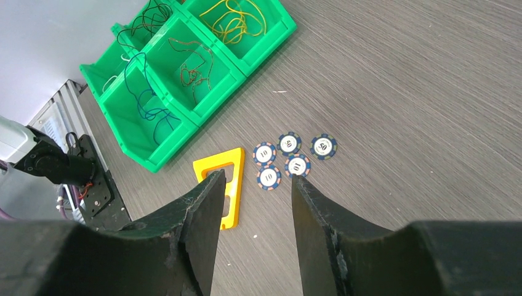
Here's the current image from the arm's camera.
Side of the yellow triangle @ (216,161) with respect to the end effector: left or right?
Left
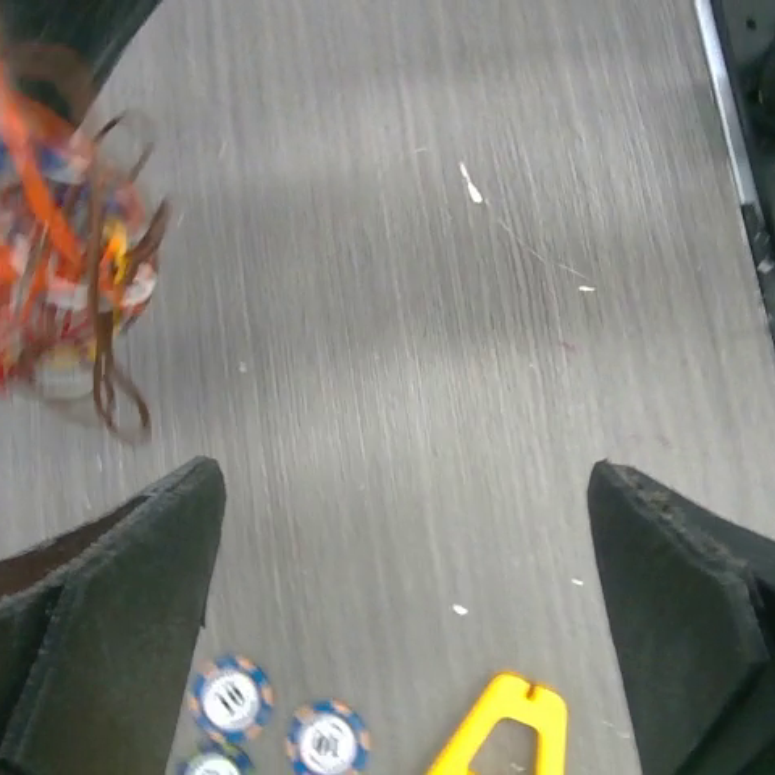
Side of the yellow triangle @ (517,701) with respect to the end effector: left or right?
Right
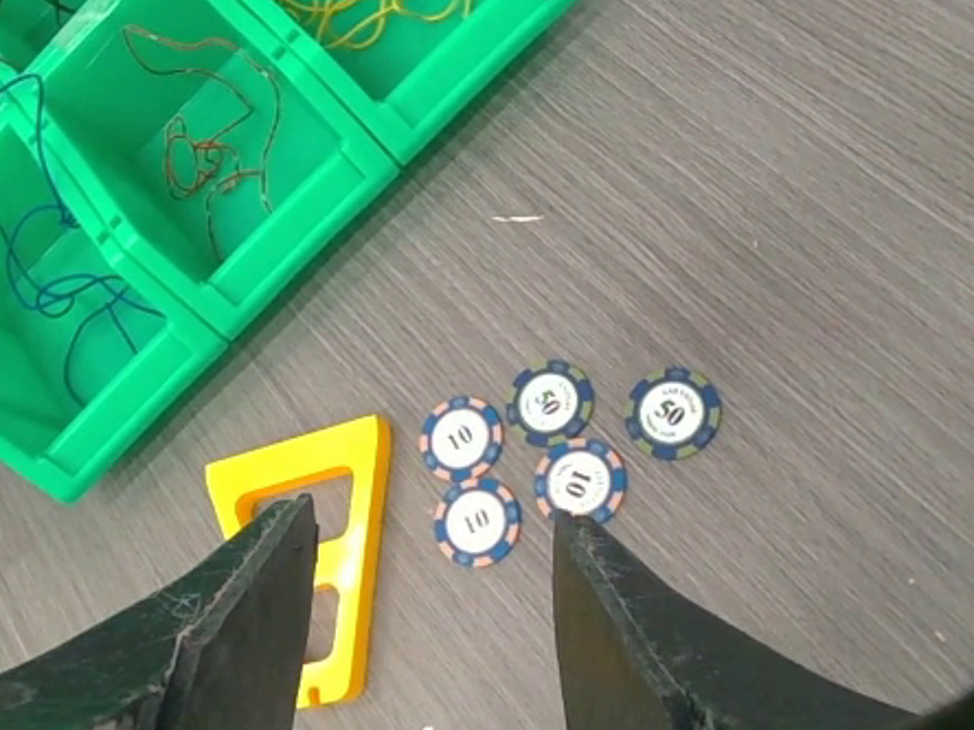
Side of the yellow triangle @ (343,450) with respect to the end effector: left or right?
Left
